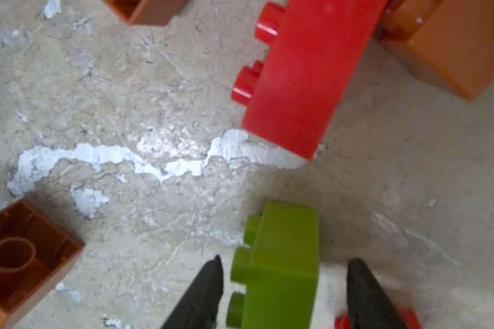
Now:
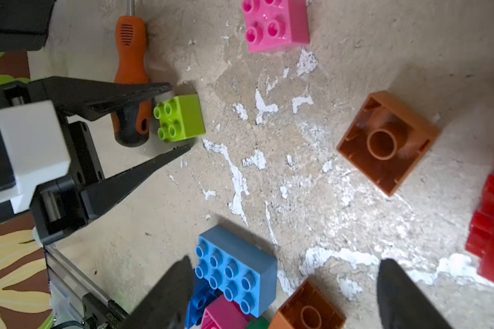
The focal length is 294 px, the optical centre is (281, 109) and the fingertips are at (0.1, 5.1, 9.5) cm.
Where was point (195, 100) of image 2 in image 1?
out of view
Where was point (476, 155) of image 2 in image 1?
out of view
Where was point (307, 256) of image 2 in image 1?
[21, 164]
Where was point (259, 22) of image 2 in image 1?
out of view
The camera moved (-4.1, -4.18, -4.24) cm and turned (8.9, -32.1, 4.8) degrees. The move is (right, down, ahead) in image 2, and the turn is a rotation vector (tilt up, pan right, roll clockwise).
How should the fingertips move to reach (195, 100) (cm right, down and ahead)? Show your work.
Same point in image 1: out of view, so can't triangulate
Depth ~ 23.6 cm
Right of the camera = (x - centre x) * depth / focal length = (195 - 281) * 23.6 / 294 = -6.9 cm
Down from the camera = (y - centre y) * depth / focal length = (100 - 109) * 23.6 / 294 = -0.7 cm
From the fingertips = (right, down, depth) - fingertips = (-6.9, -0.7, 23.6) - (0.1, 5.1, 9.5) = (-7.0, -5.8, 14.1) cm
Is that point where the fingertips would close? no
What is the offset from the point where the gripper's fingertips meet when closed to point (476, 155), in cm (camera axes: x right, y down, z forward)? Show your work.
Same point in image 1: out of view, so can't triangulate
Depth ~ 12.9 cm
Right of the camera = (x - centre x) * depth / focal length = (476 - 281) * 12.9 / 294 = 8.6 cm
Down from the camera = (y - centre y) * depth / focal length = (155 - 109) * 12.9 / 294 = 2.0 cm
From the fingertips = (right, down, depth) - fingertips = (8.6, 2.0, 12.9) - (0.1, 5.1, 9.5) = (8.5, -3.1, 3.4) cm
Is that point where the fingertips would close? no
